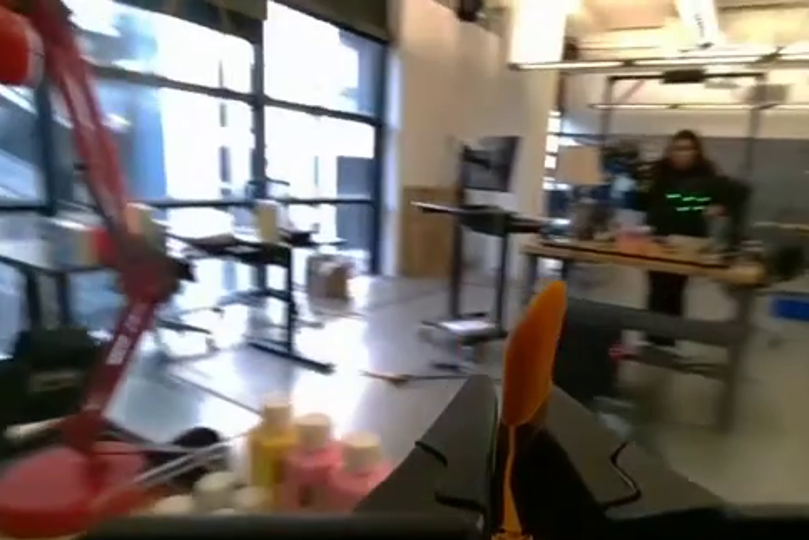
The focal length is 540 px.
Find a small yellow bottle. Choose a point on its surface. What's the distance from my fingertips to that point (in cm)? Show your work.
Where the fingertips would meet: pixel (512, 393), depth ≈ 10.9 cm
Small yellow bottle: pixel (271, 440), depth ≈ 44.5 cm
Forward = object depth - fingertip depth = 44.5 - 10.9 = 33.6 cm
Right of the fingertips ≈ -16.5 cm
Down from the fingertips ≈ 9.6 cm
Straight-line distance = sqrt(forward^2 + right^2 + down^2) = sqrt(33.6^2 + (-16.5)^2 + 9.6^2) = 38.6 cm
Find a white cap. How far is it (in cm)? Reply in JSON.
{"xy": [311, 425], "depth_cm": 42.2}
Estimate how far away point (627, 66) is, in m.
5.122
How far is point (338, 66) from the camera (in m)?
4.641
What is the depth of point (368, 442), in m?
0.398
